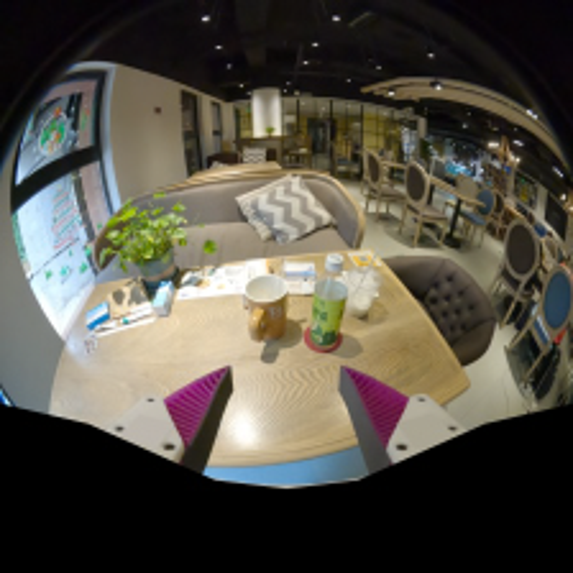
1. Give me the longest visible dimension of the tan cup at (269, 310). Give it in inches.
I'd put the tan cup at (269, 310) at 5.4 inches.
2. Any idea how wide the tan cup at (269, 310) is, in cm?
7.6 centimeters wide.
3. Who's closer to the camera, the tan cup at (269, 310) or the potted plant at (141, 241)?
The tan cup is closer to the camera.
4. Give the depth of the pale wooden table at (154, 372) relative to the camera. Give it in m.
0.414 meters.
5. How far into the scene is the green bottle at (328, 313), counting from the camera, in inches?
Looks like 16.5 inches.
